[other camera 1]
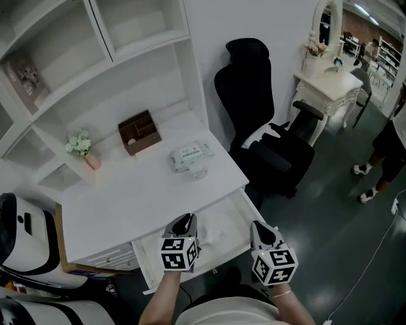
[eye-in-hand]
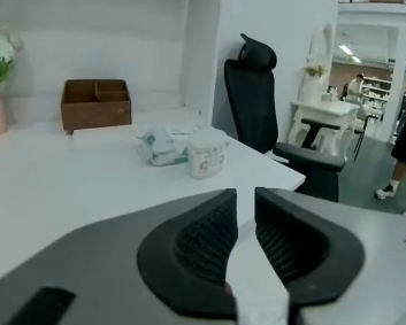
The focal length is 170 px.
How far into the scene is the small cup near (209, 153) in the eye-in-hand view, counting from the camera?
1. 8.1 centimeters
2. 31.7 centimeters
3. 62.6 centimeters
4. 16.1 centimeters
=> 2. 31.7 centimeters
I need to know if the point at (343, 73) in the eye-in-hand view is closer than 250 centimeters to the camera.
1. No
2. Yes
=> 1. No
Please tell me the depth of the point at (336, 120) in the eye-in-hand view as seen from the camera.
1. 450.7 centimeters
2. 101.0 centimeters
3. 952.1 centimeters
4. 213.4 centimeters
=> 2. 101.0 centimeters
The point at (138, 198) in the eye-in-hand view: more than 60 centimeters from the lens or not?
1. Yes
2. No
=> 2. No
